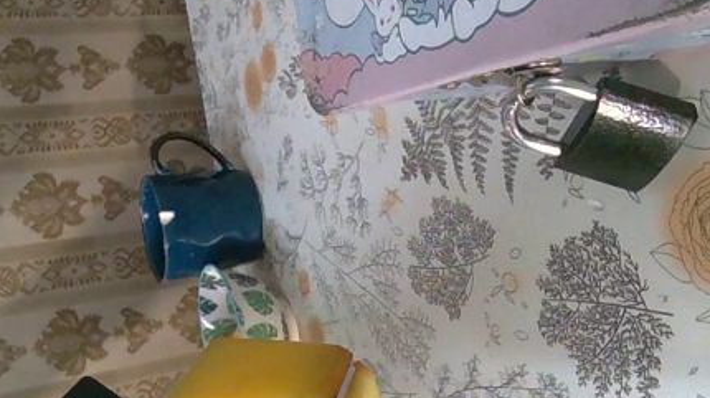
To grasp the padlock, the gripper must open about 1.2 inches.
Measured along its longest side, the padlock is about 2.0 inches.
